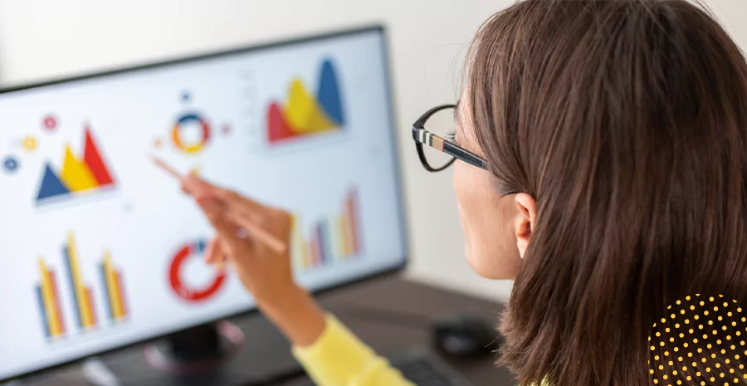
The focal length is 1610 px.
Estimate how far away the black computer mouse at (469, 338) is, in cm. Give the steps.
Edges: (432, 337), (499, 337)
Real size ≈ 8.0 cm
Size in pixels = 499 - 432 = 67 px
Distance = focal length * real size / size in pixels = 1610 * 8.0 / 67 = 192.2 cm
